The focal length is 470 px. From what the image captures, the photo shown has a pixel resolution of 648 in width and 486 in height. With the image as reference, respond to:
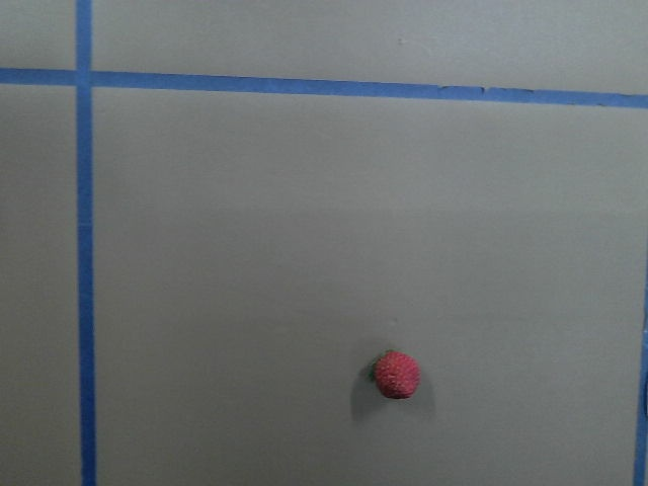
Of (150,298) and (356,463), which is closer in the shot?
(150,298)

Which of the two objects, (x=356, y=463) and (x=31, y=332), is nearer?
(x=31, y=332)

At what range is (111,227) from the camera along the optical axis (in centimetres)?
30.5

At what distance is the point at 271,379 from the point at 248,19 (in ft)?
0.79

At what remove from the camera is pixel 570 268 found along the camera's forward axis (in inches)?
13.43

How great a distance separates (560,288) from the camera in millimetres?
341

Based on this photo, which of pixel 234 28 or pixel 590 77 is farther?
pixel 590 77

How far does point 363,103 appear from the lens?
0.32 m

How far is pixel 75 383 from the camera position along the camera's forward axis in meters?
0.31

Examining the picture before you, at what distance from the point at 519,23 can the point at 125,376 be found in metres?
0.36

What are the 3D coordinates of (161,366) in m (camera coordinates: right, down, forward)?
(-0.108, 0.080, 0.313)

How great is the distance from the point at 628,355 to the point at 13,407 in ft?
1.42

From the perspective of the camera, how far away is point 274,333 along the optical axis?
1.050 feet

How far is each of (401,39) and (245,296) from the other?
0.20 metres

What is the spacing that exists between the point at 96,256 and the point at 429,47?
262 mm

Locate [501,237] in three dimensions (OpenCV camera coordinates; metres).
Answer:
(0.126, -0.006, 0.334)

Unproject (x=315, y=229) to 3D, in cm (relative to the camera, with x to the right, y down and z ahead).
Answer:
(-0.6, -1.1, 31.9)

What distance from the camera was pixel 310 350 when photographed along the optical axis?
32.3cm

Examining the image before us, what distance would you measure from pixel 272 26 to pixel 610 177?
0.26 metres

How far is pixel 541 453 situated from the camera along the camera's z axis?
34.6 centimetres

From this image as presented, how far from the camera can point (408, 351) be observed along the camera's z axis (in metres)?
0.33
